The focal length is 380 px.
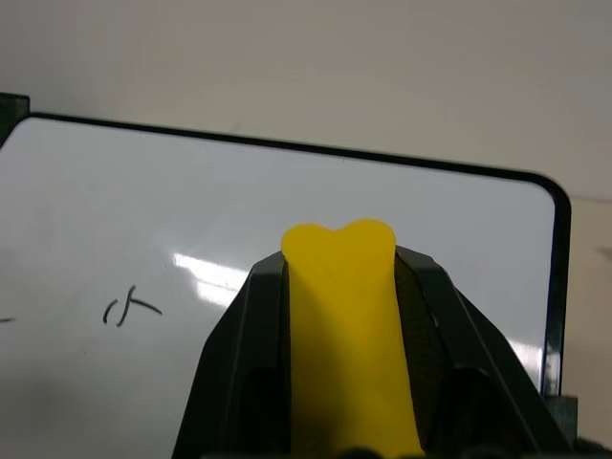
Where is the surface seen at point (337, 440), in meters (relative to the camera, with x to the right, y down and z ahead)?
(0.008, 0.045, 0.079)

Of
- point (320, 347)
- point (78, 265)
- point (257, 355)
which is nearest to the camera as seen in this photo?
point (257, 355)

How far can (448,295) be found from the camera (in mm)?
73

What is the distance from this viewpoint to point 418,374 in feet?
0.24

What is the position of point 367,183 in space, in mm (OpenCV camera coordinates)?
(27, -19, 153)

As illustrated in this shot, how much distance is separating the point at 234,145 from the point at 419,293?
12.5cm

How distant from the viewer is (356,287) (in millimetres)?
91

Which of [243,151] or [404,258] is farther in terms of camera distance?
[243,151]

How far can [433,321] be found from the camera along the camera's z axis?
67mm

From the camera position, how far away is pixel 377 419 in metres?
0.08

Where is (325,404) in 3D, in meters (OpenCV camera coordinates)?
(0.005, 0.038, 0.082)

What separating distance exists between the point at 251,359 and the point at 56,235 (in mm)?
162

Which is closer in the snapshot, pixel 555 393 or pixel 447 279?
pixel 447 279

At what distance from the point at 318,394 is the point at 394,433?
0.02 meters

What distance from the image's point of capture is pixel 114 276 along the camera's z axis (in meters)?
0.16

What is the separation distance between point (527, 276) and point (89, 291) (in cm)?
17.1

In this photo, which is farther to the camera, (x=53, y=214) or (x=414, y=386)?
(x=53, y=214)

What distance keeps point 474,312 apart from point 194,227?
0.12 metres

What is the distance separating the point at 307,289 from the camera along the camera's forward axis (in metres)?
0.09

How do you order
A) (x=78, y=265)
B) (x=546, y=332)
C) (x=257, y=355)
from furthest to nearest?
(x=78, y=265)
(x=546, y=332)
(x=257, y=355)

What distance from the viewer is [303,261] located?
0.307 ft

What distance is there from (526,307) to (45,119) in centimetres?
25.9

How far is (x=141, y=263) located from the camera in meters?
0.16
